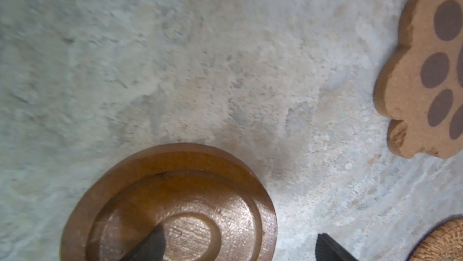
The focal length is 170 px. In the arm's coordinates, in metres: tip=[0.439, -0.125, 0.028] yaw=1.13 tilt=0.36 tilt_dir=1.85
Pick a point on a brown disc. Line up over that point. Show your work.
Brown disc: pixel (184, 186)
Going straight down, the gripper lands at: (240, 227)
Error right in the picture ≈ -0.028 m
Error up in the picture ≈ 0.027 m
Picture right, in the arm's axes = (cos(yaw), sin(yaw)) = (cos(1.13), sin(1.13)) = (0.427, 0.904)
Picture up, in the arm's axes = (-sin(yaw), cos(yaw)) = (-0.904, 0.427)
Move = error right × picture right + error up × picture up = -0.028 × (0.427, 0.904) + 0.027 × (-0.904, 0.427) = (-0.036, -0.014) m
Goal = tip + move = (0.439, -0.125) + (-0.036, -0.014) = (0.403, -0.139) m
Length of the move = √((-0.036)² + (-0.014)²) = 0.039 m
Lined up before the move (within 0.02 m)? 0.039 ≥ 0.02, so no
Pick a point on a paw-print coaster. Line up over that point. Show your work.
Paw-print coaster: pixel (435, 91)
Going straight down, the gripper lands at: (240, 227)
Error right in the picture ≈ 0.132 m
Error up in the picture ≈ 0.071 m
Picture right, in the arm's axes = (cos(yaw), sin(yaw)) = (cos(1.13), sin(1.13)) = (0.427, 0.904)
Picture up, in the arm's axes = (-sin(yaw), cos(yaw)) = (-0.904, 0.427)
Move = error right × picture right + error up × picture up = 0.132 × (0.427, 0.904) + 0.071 × (-0.904, 0.427) = (-0.008, 0.150) m
Goal = tip + move = (0.439, -0.125) + (-0.008, 0.150) = (0.431, 0.025) m
Length of the move = √((-0.008)² + 0.150²) = 0.150 m
Lined up before the move (within 0.02 m)? 0.150 ≥ 0.02, so no
